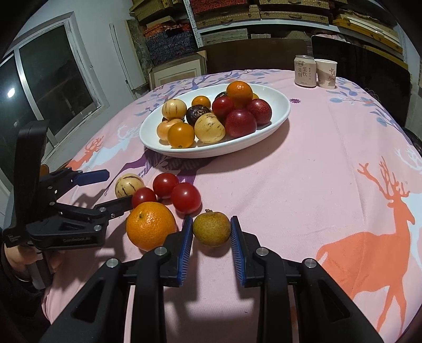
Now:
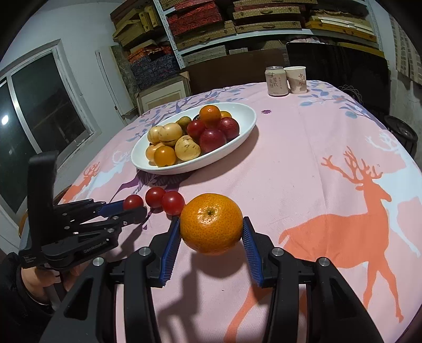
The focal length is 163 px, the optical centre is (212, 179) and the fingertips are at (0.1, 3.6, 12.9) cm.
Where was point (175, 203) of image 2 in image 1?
[189, 198]
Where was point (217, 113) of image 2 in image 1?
[248, 91]
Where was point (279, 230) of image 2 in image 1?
[316, 244]
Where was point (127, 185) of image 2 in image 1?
[132, 165]
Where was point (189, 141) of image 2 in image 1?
[213, 120]
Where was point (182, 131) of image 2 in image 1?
[204, 108]
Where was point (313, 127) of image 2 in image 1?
[346, 128]
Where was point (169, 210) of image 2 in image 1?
[181, 206]
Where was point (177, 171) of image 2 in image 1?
[194, 155]
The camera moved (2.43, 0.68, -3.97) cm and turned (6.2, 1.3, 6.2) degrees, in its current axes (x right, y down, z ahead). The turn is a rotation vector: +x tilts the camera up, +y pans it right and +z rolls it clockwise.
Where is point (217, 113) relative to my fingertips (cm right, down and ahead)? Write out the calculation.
In image 1: (248, 91)
Lens distortion: too large to triangulate
Depth by eye ≈ 26.3 cm
Right of the camera ≈ 0.9 cm
Down from the camera ≈ -11.5 cm
From the fingertips = (right, down, depth) − fingertips = (0.9, -11.5, 26.3) − (0.1, 3.6, 12.9) = (0.8, -15.1, 13.4) cm
Between the fingers? no
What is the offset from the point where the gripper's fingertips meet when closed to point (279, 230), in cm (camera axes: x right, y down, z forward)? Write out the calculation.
In image 1: (316, 244)
Lens distortion: too large to triangulate
Depth by eye ≈ 14.1 cm
Right of the camera ≈ 6.5 cm
Down from the camera ≈ 4.8 cm
From the fingertips = (right, down, depth) − fingertips = (6.5, 4.8, 14.1) − (0.1, 3.6, 12.9) = (6.4, 1.2, 1.2) cm
Between the fingers? no
